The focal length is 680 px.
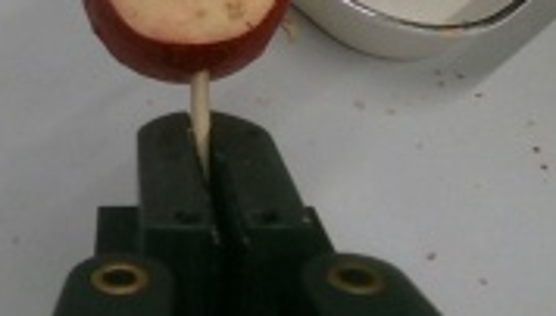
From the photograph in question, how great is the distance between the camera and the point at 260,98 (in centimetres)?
16.3

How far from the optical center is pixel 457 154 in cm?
16.9

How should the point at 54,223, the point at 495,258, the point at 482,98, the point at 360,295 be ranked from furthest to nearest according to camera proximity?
the point at 482,98 → the point at 495,258 → the point at 54,223 → the point at 360,295

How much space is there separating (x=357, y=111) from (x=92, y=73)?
0.063 metres

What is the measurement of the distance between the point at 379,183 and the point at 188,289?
8.9cm

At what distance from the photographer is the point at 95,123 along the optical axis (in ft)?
0.485

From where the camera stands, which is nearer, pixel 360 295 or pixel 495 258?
pixel 360 295

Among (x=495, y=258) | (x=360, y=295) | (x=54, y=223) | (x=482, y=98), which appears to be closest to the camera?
(x=360, y=295)

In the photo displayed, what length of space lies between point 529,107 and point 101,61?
105 millimetres

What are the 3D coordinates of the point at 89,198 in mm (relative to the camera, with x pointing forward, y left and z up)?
(138, 39, -9)

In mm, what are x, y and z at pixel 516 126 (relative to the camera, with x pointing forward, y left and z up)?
(178, -55, 8)

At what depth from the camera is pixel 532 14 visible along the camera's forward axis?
201mm

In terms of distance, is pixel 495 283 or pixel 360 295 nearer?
pixel 360 295

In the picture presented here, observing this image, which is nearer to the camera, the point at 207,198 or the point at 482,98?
the point at 207,198

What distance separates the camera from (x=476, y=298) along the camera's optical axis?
149mm

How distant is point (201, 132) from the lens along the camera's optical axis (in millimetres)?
96

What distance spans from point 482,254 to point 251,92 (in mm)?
61

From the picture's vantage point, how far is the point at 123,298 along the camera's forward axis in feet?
0.216

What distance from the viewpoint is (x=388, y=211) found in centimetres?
15.5

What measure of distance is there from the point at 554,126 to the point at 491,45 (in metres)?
0.026

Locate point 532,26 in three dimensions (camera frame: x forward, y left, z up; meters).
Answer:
(0.198, -0.066, 0.035)

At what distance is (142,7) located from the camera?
0.079m
